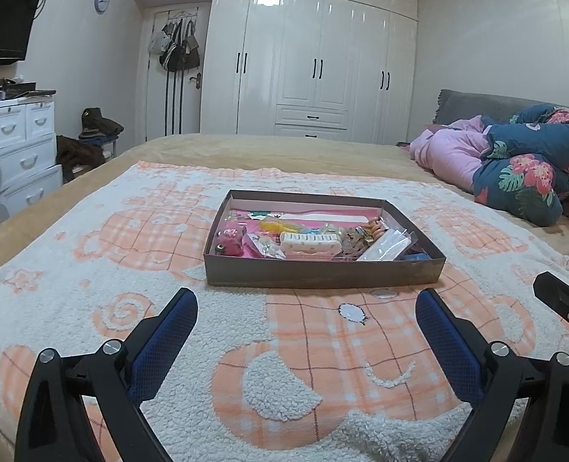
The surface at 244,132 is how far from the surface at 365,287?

2663 millimeters.

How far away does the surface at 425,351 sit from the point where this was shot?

204 millimeters.

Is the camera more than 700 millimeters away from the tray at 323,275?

No.

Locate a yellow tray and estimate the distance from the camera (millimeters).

I don't see a yellow tray.

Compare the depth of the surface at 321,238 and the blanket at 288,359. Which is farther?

The surface at 321,238.

